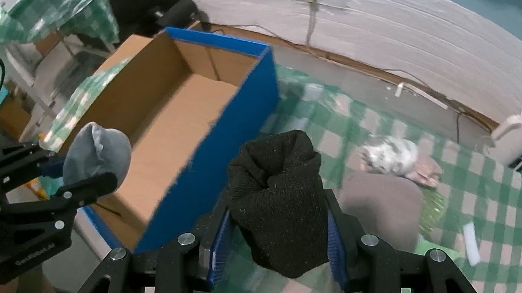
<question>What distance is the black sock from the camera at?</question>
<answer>Around 3.8 inches.</answer>
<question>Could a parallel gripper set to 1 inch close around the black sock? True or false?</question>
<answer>False.</answer>
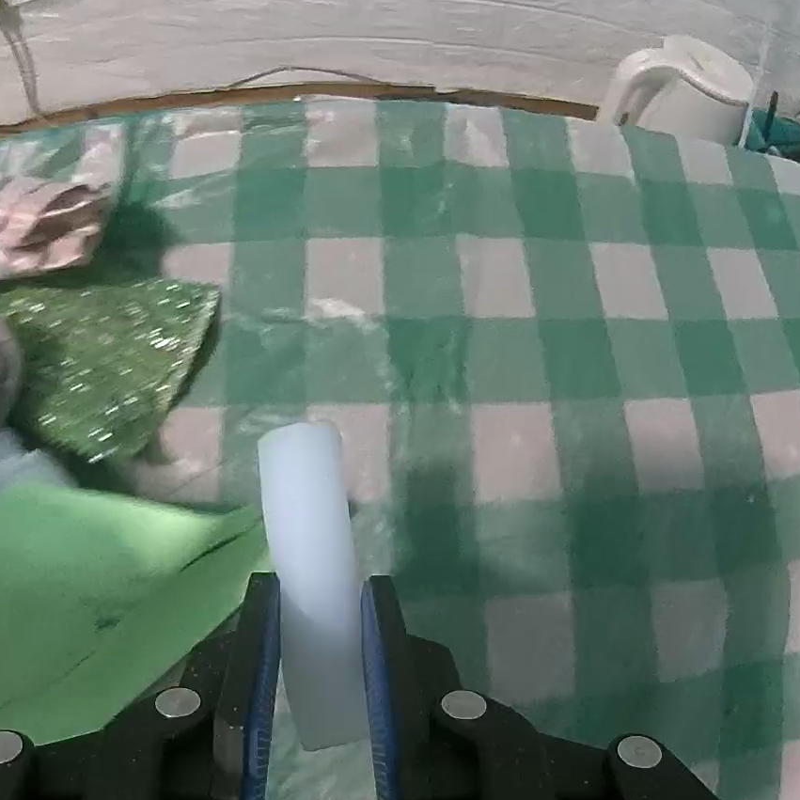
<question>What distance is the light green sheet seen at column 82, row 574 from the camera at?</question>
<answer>Around 5.7 inches.</answer>
